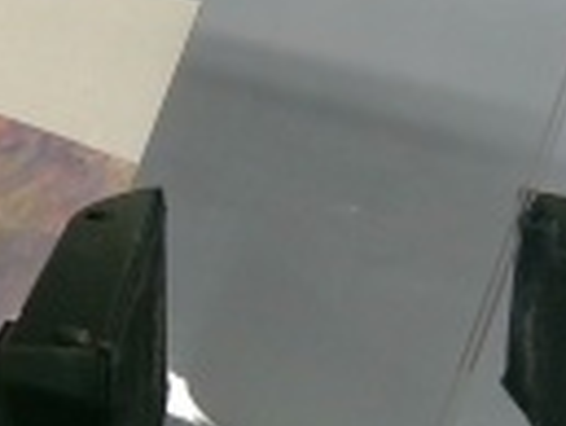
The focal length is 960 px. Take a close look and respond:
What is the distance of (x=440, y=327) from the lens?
213 millimetres

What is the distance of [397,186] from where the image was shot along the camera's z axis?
23.0 centimetres

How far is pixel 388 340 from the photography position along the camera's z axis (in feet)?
0.708

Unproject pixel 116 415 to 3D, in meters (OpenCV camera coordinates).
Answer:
(-0.013, 0.015, 0.073)

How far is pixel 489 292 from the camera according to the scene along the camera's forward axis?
21.3 centimetres

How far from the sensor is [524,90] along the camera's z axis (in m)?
0.231

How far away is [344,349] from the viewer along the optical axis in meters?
0.218

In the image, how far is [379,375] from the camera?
0.699ft

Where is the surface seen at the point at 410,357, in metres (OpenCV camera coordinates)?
(0.028, 0.032, 0.213)

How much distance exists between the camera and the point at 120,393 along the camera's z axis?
0.242 feet

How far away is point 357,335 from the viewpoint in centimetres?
21.8

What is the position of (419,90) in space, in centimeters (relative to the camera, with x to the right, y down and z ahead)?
(3.4, -3.1, 23.9)
